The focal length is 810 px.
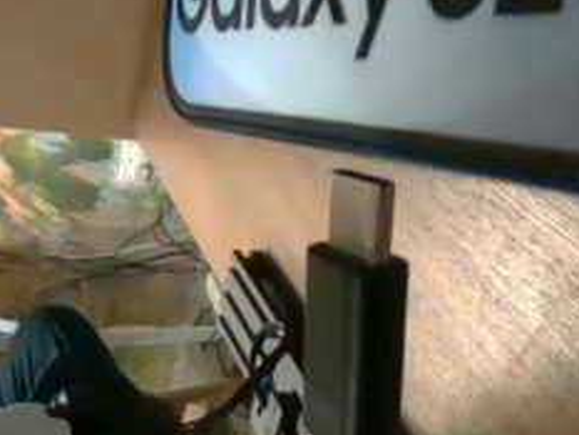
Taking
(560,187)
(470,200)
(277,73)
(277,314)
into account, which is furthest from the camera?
(277,314)

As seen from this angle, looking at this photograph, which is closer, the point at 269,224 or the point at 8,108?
the point at 269,224

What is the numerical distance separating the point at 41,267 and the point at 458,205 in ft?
8.237

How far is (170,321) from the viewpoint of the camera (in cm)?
288.5

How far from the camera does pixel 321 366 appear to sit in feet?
0.292

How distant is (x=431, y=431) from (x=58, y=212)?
2.498 meters

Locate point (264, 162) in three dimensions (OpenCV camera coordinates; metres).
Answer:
(-0.016, -0.036, 0.559)

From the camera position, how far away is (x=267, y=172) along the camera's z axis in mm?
558

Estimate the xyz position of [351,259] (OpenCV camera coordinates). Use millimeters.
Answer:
(6, 4, 82)

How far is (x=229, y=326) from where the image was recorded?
551mm

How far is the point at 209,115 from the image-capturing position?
85 millimetres

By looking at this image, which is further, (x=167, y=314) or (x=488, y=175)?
(x=167, y=314)

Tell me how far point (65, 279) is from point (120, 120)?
1.951m

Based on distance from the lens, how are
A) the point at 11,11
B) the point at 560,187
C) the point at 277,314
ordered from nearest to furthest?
the point at 560,187, the point at 277,314, the point at 11,11

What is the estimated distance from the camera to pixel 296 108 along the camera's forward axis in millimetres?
70

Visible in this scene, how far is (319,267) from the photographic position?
8.6 centimetres

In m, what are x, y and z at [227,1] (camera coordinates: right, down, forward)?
(-0.006, -0.021, 0.082)

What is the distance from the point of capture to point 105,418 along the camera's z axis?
34.7cm

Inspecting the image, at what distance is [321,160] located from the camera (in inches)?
19.22

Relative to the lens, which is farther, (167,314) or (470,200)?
(167,314)

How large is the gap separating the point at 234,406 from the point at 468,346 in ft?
0.489

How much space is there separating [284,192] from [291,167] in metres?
0.019
